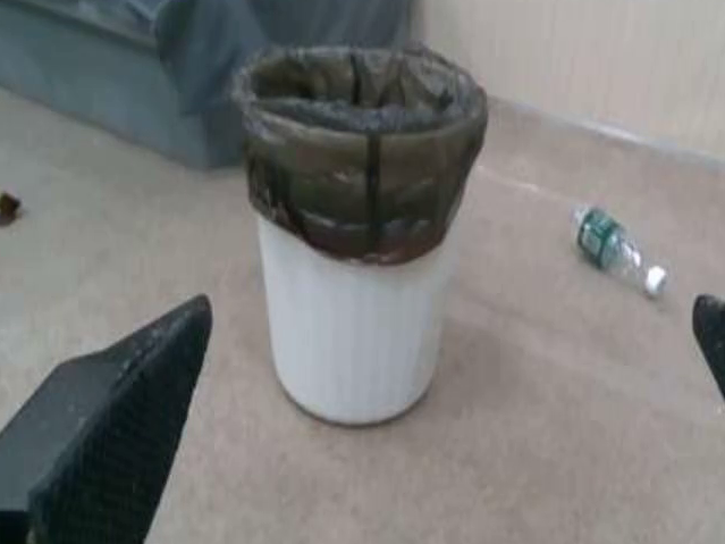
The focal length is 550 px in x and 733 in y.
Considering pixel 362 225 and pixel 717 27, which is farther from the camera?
pixel 717 27

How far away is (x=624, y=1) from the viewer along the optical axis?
133.4 centimetres

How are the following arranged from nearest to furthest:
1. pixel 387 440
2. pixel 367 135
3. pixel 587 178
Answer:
pixel 367 135
pixel 387 440
pixel 587 178

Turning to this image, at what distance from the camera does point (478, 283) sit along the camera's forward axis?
0.86 meters

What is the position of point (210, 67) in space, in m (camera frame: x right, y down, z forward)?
(-0.261, -0.267, 1.006)

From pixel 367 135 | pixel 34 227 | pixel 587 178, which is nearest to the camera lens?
pixel 367 135

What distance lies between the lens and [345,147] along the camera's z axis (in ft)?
1.56

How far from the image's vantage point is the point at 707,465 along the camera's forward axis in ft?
1.95

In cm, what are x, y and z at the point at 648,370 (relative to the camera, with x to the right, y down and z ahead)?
(38.9, 10.0, 71.7)

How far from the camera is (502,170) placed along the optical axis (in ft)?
3.93

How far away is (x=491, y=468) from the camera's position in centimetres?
58.9

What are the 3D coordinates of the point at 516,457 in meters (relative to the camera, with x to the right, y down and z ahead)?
(0.174, 0.155, 0.600)

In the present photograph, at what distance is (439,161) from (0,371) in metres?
0.56

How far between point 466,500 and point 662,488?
217 millimetres

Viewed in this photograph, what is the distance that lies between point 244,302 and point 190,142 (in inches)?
16.60

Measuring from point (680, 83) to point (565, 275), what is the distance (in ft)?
2.33

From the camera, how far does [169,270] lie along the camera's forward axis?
34.25 inches

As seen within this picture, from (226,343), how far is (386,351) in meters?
0.27

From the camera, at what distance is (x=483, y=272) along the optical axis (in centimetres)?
88.2

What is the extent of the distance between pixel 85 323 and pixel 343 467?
1.340 feet

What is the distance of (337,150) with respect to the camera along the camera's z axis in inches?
18.79

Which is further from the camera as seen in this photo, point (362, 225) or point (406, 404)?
point (406, 404)

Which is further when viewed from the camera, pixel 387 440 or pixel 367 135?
pixel 387 440
